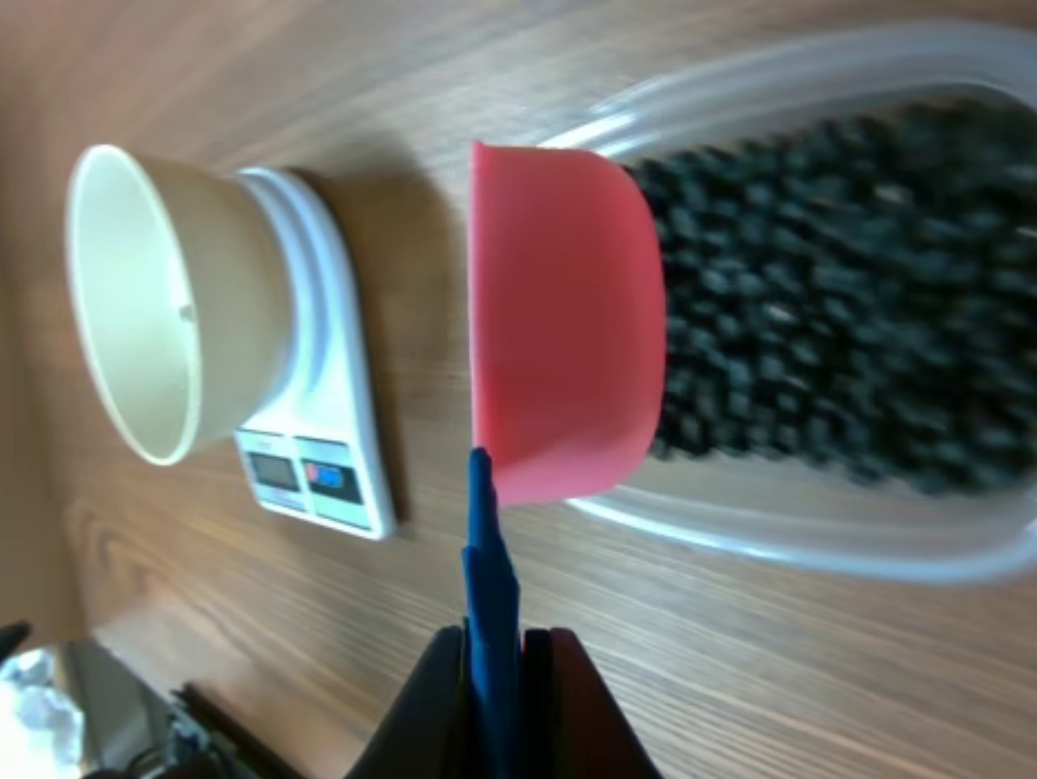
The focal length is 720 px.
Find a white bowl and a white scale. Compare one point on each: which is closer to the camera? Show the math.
White bowl: pixel (214, 254), depth ≈ 33.6 cm
White scale: pixel (308, 444), depth ≈ 43.9 cm
Compare the depths: 33.6 < 43.9
Answer: white bowl
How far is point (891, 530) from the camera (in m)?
0.231
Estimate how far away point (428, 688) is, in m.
0.074
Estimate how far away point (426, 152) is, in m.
0.345
